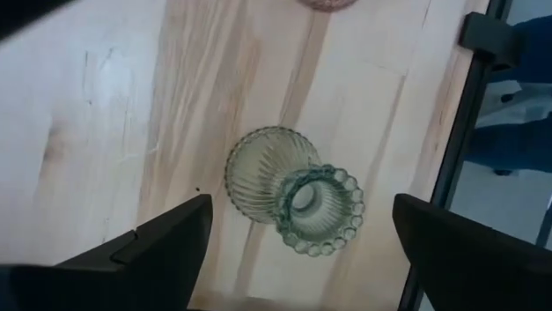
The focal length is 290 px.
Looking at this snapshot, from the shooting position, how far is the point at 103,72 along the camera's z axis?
0.169 metres

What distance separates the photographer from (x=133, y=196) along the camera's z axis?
176 millimetres

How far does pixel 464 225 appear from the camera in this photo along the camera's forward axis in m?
0.077

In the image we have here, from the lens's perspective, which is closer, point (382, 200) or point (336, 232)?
point (336, 232)

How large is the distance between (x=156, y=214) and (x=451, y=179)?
22.5 centimetres

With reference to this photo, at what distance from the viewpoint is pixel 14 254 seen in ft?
0.530

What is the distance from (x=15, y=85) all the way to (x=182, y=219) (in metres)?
0.152

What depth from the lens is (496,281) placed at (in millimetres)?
62

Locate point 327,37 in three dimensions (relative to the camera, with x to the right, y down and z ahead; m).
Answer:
(0.037, -0.084, 0.203)

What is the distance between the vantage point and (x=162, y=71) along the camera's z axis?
0.177m

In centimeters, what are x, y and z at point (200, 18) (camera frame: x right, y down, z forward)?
(-4.8, -8.7, 18.1)

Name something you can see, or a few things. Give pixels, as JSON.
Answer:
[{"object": "greenish glass candle stick holder", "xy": [295, 194]}]

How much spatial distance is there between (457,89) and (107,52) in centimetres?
25.6

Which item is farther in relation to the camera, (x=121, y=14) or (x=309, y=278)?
(x=309, y=278)

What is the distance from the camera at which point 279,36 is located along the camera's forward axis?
195 mm

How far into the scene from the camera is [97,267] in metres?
0.056

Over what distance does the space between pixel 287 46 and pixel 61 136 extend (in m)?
0.150

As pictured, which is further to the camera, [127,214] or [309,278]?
[309,278]
